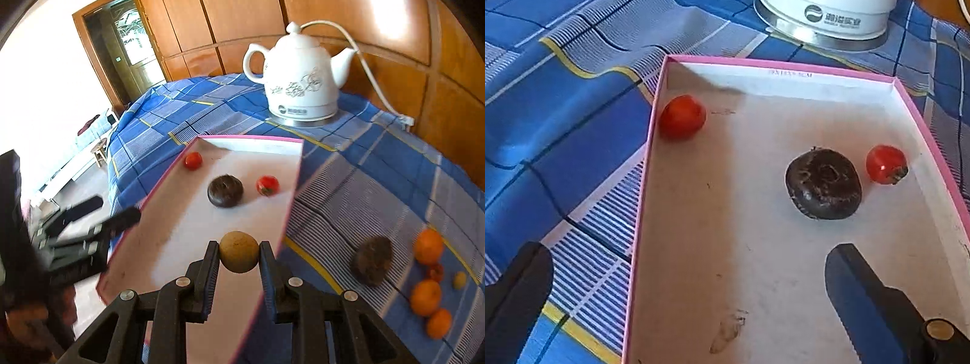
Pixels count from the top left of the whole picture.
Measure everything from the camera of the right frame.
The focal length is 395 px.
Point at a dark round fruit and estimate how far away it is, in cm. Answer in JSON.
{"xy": [825, 184], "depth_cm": 20.7}
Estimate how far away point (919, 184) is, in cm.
23.7
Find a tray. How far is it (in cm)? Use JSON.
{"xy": [818, 332], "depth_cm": 16.8}
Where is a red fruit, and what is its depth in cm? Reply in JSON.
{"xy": [683, 117], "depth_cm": 24.8}
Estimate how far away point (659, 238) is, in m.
0.202
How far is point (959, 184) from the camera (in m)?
0.238
